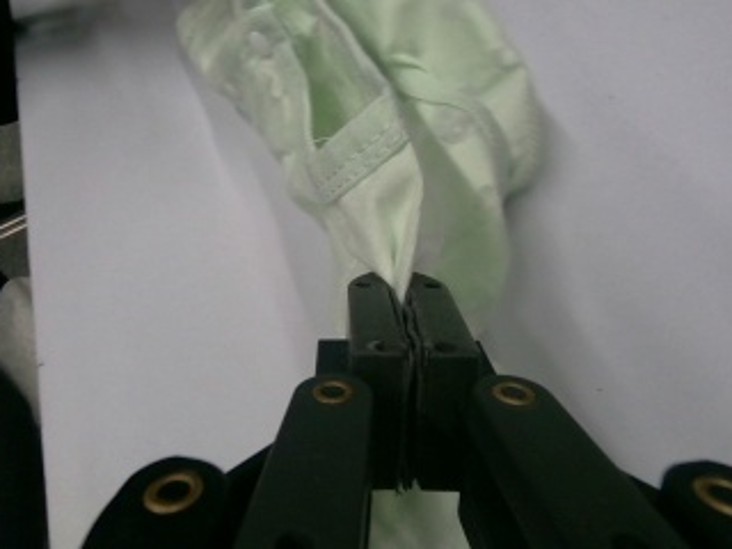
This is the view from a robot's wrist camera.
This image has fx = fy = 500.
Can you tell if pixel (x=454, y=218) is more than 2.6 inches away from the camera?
Yep.
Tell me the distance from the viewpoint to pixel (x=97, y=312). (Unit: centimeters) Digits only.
20.3
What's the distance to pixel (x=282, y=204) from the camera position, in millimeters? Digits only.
210
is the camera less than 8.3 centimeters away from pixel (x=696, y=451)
Nope.
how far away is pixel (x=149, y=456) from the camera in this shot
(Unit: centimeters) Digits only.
17.0
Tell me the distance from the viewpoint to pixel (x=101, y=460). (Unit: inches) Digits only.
6.8
